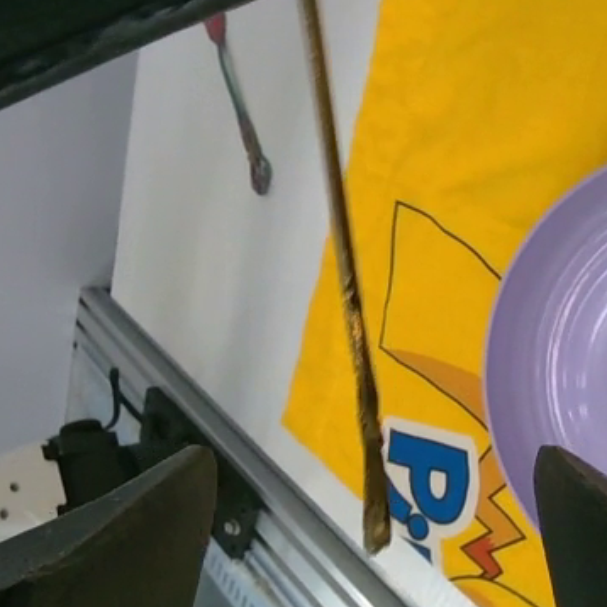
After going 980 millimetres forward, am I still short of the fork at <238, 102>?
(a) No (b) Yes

(a) No

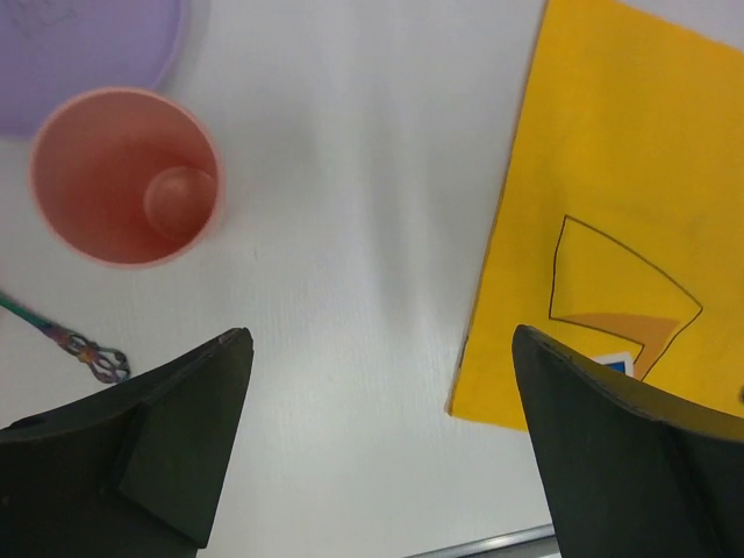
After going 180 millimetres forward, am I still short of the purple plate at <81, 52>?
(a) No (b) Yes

(b) Yes

